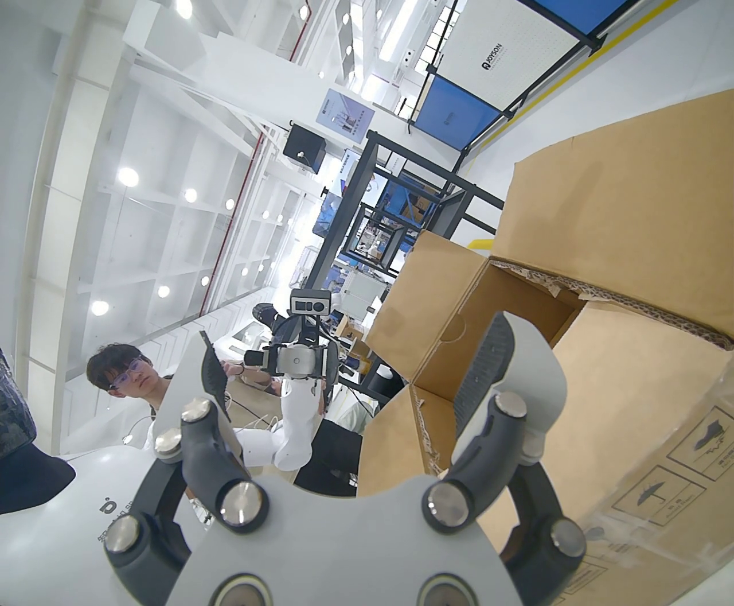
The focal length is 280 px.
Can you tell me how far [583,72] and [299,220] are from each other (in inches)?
191.88

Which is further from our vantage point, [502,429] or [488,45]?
[488,45]

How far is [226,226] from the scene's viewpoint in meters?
5.335

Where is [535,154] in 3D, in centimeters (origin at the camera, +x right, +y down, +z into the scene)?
(19.9, -16.8, 29.2)

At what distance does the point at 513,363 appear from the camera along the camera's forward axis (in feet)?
0.251

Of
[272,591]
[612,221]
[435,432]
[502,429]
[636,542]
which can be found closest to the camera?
[272,591]

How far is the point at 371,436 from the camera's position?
17.17 inches

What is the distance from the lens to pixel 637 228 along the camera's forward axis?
0.534 ft

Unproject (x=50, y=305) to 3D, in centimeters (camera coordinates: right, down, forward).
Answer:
(-371.0, -3.3, 322.1)

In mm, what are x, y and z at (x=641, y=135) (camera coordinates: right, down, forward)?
(190, -115, 164)

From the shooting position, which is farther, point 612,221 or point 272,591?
point 612,221

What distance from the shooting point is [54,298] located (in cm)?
322.1

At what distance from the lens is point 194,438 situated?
0.233 ft

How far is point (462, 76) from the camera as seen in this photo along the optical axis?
2741 millimetres

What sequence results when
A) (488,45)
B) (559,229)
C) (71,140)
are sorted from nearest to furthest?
(559,229) → (488,45) → (71,140)

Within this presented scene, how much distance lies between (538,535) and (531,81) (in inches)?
141.51

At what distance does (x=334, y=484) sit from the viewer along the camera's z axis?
1099 mm

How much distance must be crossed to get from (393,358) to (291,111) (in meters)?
4.311

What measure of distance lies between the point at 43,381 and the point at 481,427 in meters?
5.113

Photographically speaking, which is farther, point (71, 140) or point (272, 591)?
point (71, 140)

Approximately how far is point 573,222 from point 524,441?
22.8cm

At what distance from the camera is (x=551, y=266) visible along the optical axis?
0.794 feet

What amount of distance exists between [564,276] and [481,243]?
242.3 cm
